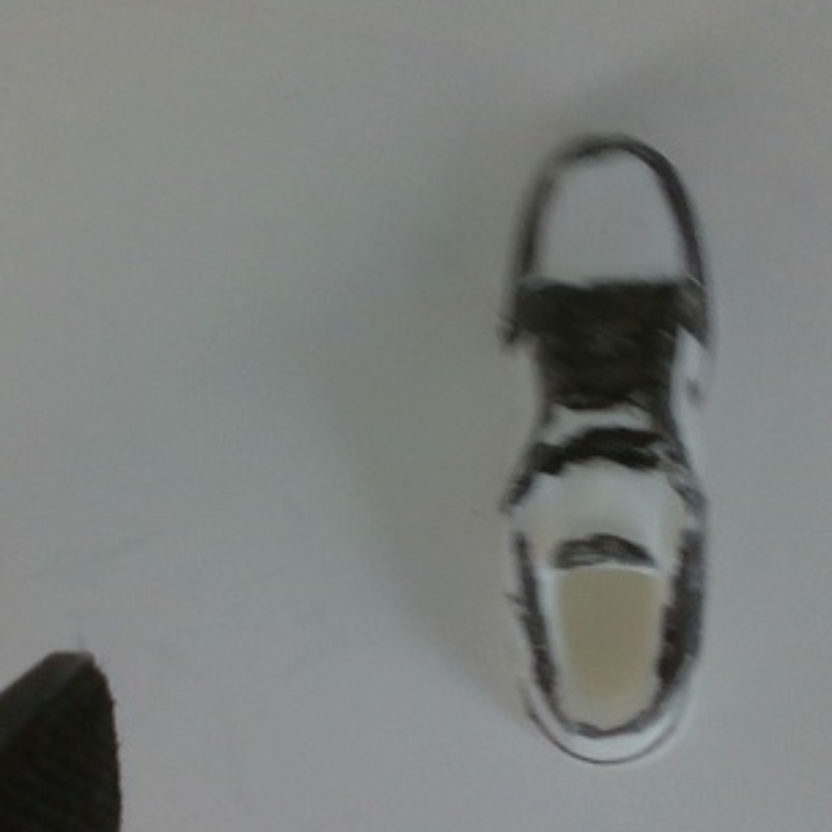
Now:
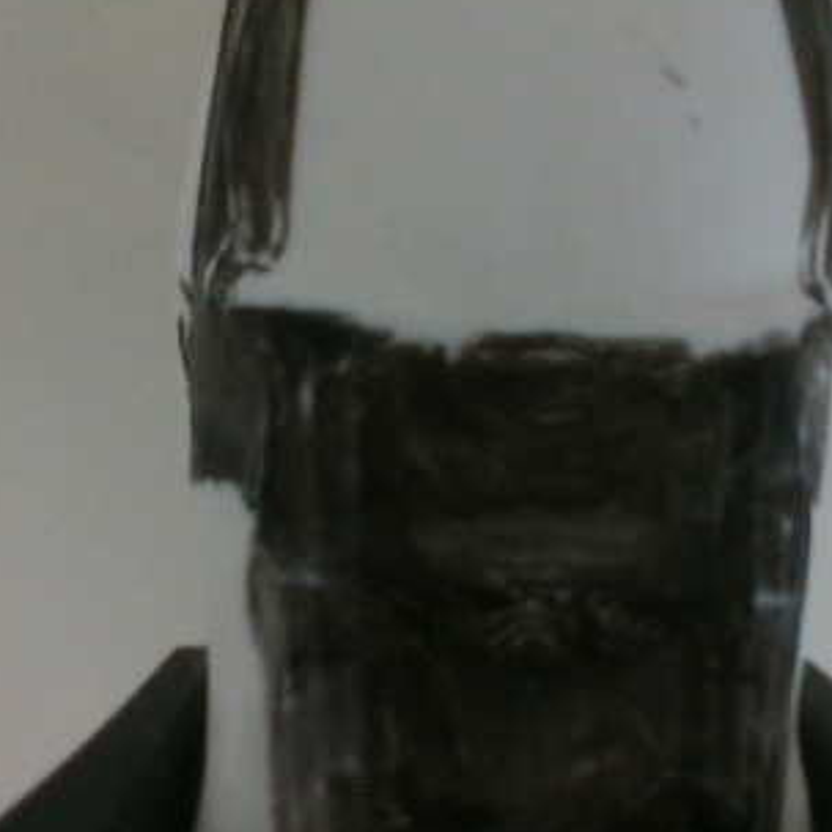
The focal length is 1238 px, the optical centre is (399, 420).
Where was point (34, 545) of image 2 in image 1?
[404, 446]
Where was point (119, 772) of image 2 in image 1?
on the gripper
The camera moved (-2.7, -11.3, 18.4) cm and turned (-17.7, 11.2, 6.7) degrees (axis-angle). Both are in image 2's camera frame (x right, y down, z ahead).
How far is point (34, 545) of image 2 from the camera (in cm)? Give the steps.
In image 1: (404, 446)
Lens distortion: small
With the camera's turn undone = (404, 446) rotated by (17.7, -11.2, -6.7) degrees = (132, 64)
Parallax in y = 64 - 545 = -481 px
Pixels from centre = 64 - 420 = -356 px
Depth = (focal length × move down - pixels from centre × move ahead) / parallax = (1238 × (-11.3) - (-356) × 18.4) / (-481) = (-13989.4 - (-6550.4)) / (-481) = -7439 / (-481) = 15.5 cm
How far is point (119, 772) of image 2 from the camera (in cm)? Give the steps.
In image 1: it moves with the camera, so can't triangulate
Estimated depth ≈ 9.2 cm
